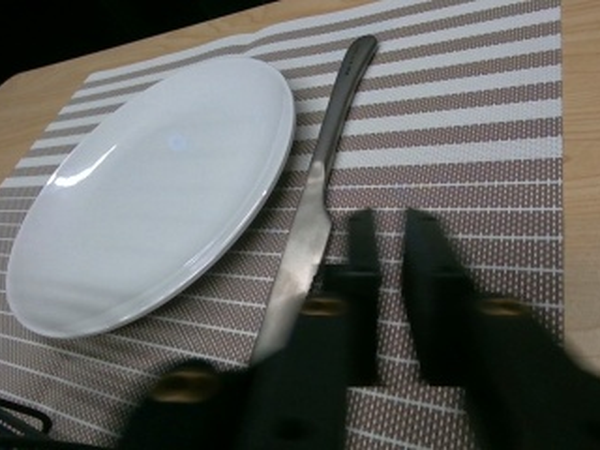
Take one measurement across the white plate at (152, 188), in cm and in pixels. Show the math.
Real size ≈ 19.3 cm
Opposite edges: (23, 325), (277, 72)
Apparent size = √((277 - 23)² + (325 - 72)²) = 359 px
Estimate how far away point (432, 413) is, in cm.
13.0
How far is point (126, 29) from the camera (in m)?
1.300
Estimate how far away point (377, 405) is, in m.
0.138
